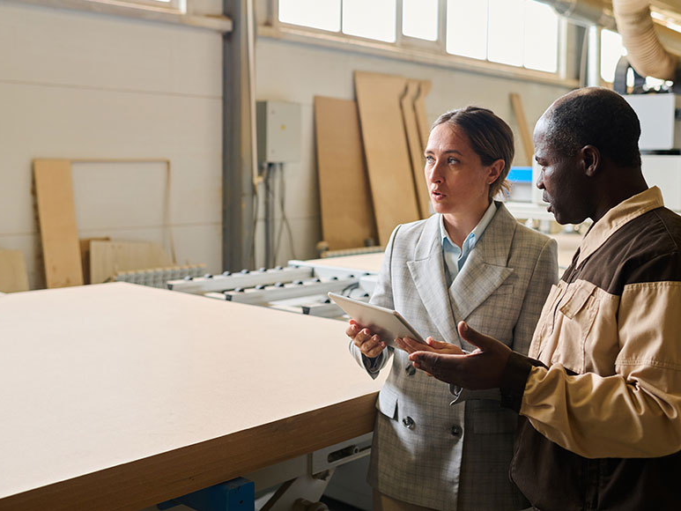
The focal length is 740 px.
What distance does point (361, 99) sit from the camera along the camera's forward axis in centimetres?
635

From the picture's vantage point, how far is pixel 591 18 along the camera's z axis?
19.9 ft

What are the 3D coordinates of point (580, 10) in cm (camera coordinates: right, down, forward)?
(191, -195, 586)

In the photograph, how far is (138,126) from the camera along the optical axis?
4910 mm

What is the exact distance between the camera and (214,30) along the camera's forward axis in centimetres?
524

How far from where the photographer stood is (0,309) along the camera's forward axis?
8.50ft

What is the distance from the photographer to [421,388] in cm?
155

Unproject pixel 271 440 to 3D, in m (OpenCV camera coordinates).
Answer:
(-0.13, 0.35, 1.40)

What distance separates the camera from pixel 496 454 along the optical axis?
150 centimetres

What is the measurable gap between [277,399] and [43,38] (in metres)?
3.67

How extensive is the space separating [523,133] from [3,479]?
7852mm

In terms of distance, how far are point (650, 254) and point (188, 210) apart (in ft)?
14.9

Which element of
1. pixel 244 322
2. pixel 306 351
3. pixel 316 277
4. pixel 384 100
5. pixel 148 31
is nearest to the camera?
pixel 306 351

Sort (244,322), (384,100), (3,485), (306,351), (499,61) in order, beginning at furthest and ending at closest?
(499,61) > (384,100) > (244,322) > (306,351) > (3,485)

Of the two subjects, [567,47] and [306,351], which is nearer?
[306,351]

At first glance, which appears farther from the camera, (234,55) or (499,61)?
(499,61)

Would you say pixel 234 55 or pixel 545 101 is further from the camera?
pixel 545 101

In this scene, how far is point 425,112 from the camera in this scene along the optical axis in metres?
6.97

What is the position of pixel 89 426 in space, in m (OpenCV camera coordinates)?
(-0.47, 0.32, 1.38)

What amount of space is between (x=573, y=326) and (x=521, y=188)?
334cm

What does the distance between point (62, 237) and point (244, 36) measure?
192cm

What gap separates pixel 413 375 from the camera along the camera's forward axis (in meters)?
1.56

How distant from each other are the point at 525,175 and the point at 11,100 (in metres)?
3.03
